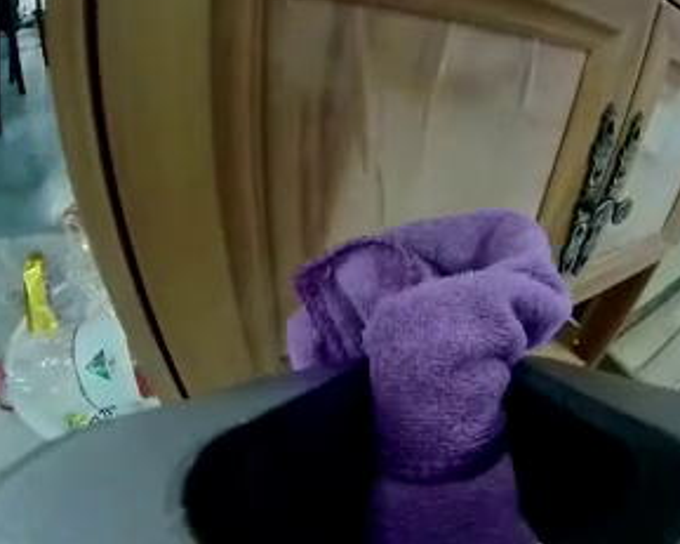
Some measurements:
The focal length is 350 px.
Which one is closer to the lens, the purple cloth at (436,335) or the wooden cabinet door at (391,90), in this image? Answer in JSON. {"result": "purple cloth"}
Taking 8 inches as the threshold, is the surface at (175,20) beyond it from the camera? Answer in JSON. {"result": false}
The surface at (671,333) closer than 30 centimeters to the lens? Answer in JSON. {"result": false}
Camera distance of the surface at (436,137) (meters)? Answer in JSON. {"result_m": 0.146}
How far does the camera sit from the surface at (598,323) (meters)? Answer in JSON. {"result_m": 0.499}
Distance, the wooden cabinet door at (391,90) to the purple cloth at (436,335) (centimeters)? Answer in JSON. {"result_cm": 9.6}
